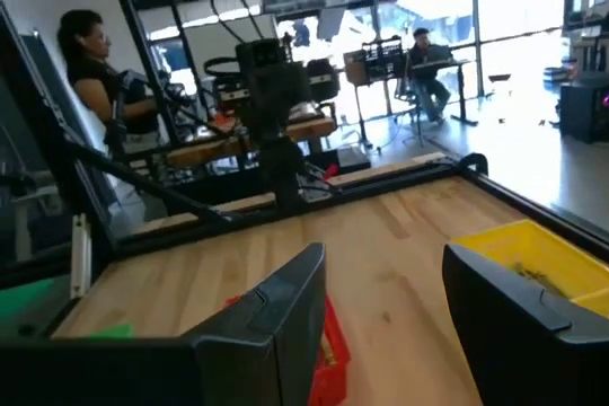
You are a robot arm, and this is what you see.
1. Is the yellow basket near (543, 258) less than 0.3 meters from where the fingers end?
No
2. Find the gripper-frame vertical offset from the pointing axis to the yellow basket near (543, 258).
Down: 0.165 meters
